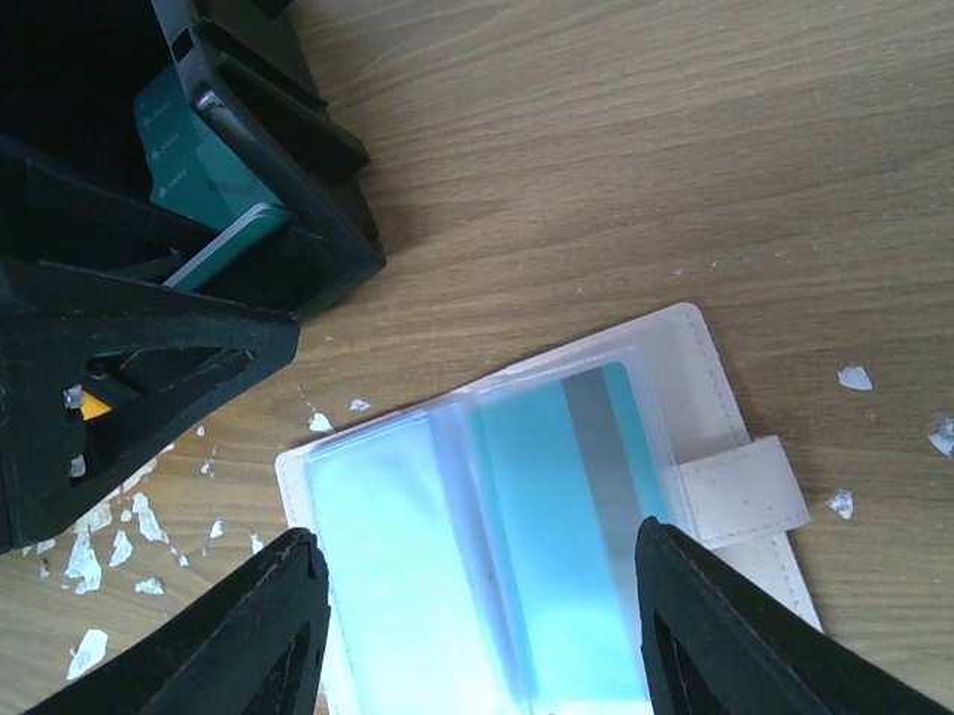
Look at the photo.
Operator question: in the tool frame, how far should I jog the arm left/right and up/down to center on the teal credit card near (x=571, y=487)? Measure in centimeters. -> 2.5 centimeters right, then 3.1 centimeters down
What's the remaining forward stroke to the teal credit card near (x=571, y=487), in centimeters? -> Roughly 5.8 centimeters
